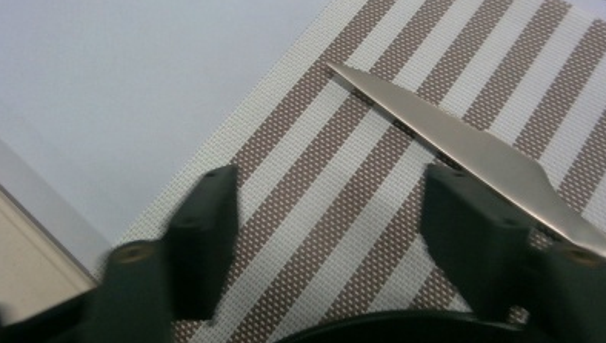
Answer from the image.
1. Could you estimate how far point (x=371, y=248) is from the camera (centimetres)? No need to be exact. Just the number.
13
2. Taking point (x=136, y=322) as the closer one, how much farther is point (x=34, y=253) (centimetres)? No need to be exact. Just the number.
8
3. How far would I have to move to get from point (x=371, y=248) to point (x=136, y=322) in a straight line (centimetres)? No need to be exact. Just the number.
10
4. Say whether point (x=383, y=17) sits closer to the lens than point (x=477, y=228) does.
no
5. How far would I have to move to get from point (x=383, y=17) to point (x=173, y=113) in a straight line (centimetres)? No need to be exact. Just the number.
11
